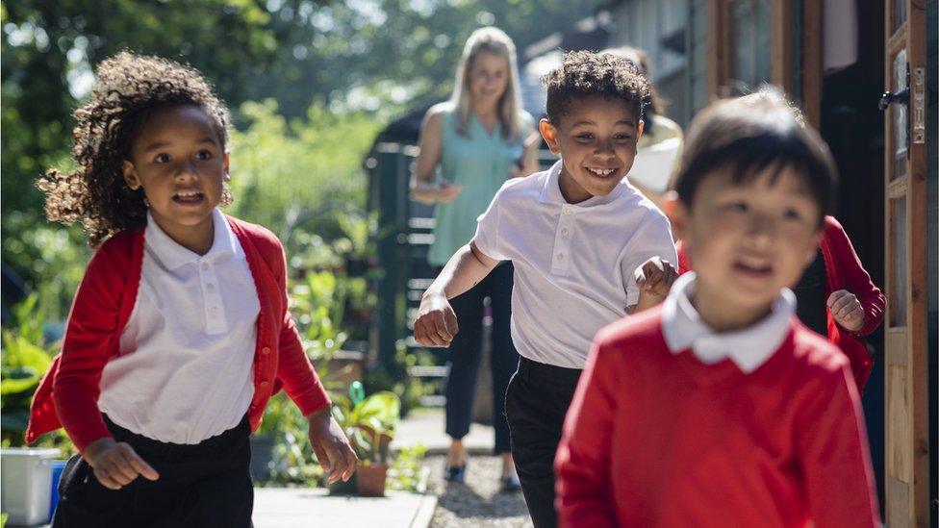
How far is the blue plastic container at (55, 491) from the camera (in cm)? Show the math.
Edge pixels: (62, 459), (49, 522)
True size ≈ 22.8 cm
Size in pixels = √((62 − 49)² + (522 − 459)²) = 64 px
Focal length ≈ 1370 px
Distance from the camera = focal length × true size / size in pixels = 1370 × 22.8 / 64 = 488.1 cm
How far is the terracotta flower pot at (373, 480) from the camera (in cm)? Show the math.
Edge pixels: (371, 463), (371, 497)
True size ≈ 14.1 cm
Size in pixels = 497 − 463 = 34 px
Distance from the camera = focal length × true size / size in pixels = 1370 × 14.1 / 34 = 568.1 cm
